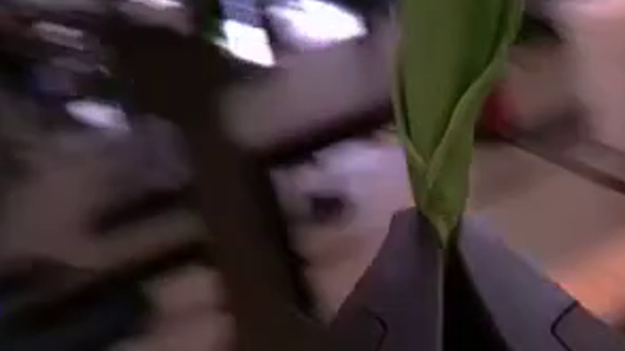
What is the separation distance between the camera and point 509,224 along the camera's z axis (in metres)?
2.478

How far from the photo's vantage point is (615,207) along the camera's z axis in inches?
92.77

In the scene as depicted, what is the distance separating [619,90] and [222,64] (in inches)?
100.61

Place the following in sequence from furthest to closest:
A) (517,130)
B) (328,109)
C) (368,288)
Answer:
(517,130) > (328,109) > (368,288)

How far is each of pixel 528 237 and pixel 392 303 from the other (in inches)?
95.03

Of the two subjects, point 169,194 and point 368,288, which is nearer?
point 368,288

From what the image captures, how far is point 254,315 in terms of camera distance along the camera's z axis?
0.441 metres

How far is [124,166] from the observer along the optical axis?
3.716ft

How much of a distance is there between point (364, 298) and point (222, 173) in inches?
15.77

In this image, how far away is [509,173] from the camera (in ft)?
9.381

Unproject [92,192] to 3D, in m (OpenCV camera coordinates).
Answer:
(-0.322, 0.023, 1.064)

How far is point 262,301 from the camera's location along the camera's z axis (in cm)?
44.4

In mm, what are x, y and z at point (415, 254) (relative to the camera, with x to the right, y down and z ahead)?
(13, 10, 90)

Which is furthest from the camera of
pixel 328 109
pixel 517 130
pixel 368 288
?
pixel 517 130

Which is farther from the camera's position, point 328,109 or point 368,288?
point 328,109

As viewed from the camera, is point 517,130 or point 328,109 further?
point 517,130

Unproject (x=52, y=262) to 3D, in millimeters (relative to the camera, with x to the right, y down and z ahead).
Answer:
(-320, 106, 901)

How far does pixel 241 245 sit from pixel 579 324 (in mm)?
394

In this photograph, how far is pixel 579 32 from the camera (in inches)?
103.54

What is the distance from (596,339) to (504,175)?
2888 mm

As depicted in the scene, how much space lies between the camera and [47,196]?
44.27 inches

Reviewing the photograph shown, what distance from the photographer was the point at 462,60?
0.101m

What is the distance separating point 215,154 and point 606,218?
2144 mm
